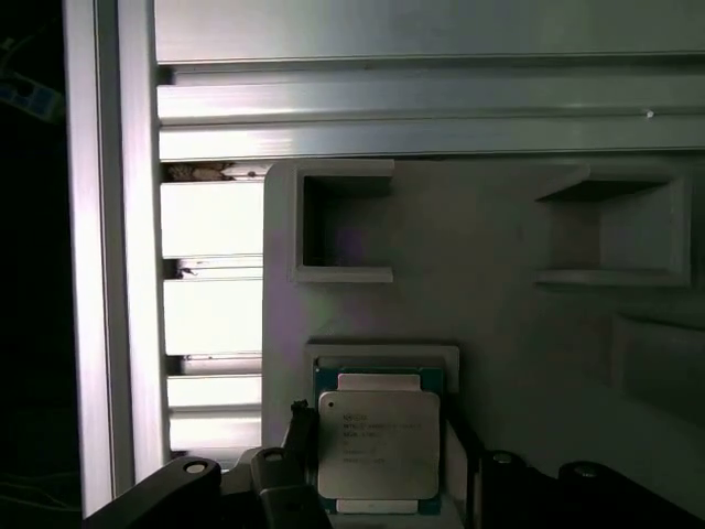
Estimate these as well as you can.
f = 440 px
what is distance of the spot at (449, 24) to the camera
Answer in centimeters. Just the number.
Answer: 17.8
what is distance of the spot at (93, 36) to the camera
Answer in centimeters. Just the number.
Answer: 17.7
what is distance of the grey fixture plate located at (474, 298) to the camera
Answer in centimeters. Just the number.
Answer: 17.4
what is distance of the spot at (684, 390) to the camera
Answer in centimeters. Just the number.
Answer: 14.0
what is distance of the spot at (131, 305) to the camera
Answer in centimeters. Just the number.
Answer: 18.0
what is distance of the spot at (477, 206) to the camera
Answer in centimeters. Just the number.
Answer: 17.4
